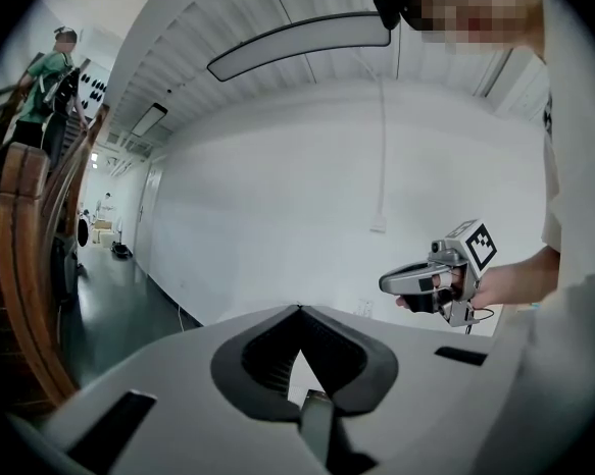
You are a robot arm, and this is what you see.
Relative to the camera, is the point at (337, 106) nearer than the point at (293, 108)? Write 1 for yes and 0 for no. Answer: 1
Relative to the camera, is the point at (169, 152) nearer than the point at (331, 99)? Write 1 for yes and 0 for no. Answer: 0
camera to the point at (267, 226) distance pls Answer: 1.116 m.
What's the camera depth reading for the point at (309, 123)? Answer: 1.042 m.
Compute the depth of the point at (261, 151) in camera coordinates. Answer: 1.193 m.
